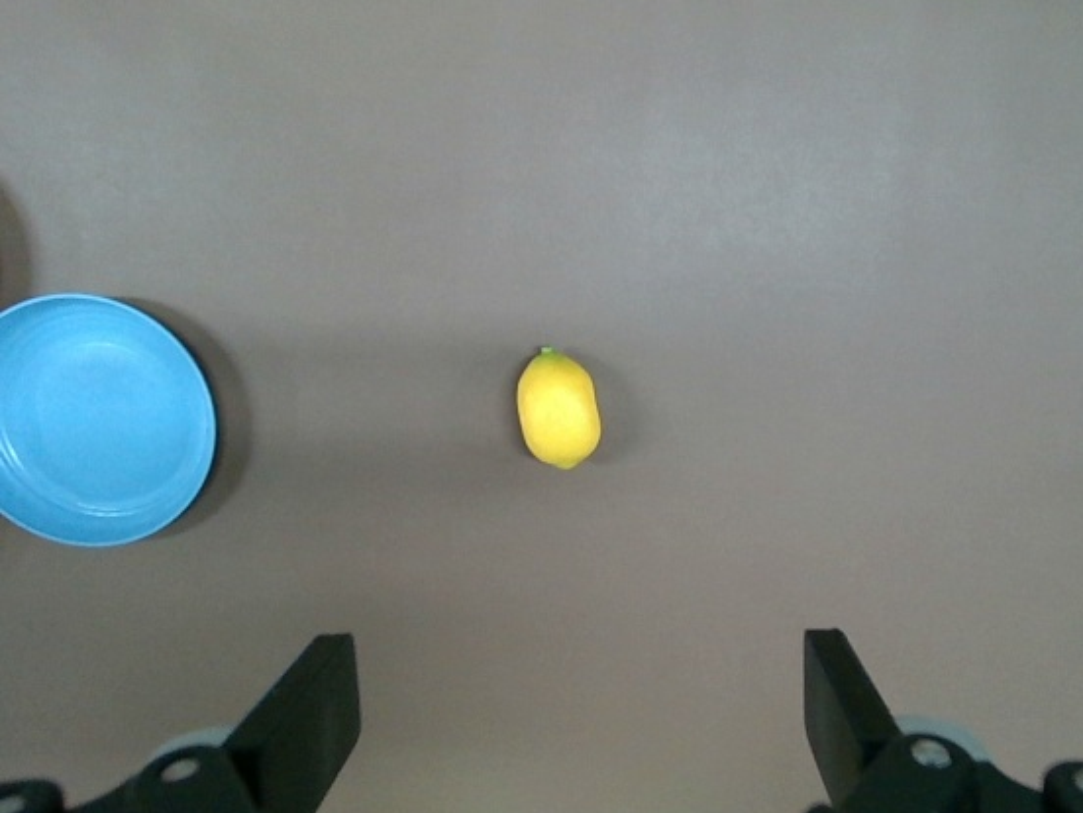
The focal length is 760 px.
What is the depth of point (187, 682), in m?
0.63
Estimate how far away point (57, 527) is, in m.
0.59
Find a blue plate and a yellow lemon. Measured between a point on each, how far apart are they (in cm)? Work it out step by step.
Blue plate: pixel (99, 419), depth ≈ 58.6 cm
Yellow lemon: pixel (558, 407), depth ≈ 54.7 cm
Gap in the image plane ≈ 36.3 cm
Depth gap = 58.6 - 54.7 = 3.9 cm
Distance = √(gap in the image plane² + depth gap²) = √(36.3² + 3.9²) = 36.5 cm
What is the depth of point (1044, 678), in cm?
65.1
